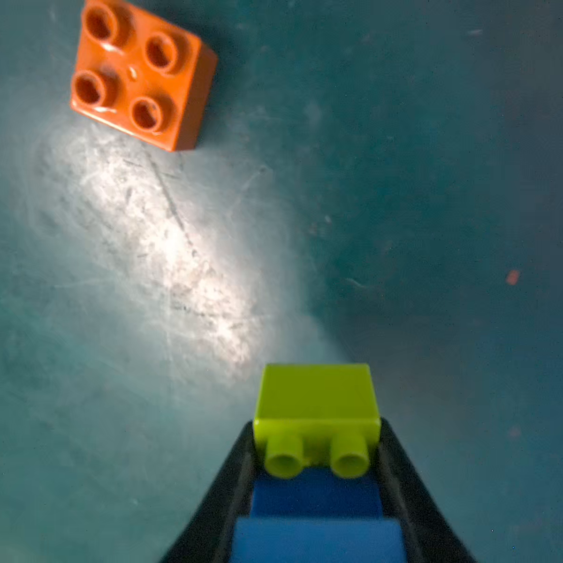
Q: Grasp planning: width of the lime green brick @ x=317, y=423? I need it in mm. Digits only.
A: 32
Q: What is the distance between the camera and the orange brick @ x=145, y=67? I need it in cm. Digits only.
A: 8.7
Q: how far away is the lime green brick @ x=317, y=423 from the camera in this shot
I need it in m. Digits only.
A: 0.078
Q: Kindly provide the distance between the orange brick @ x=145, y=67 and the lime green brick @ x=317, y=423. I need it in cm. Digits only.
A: 10.0
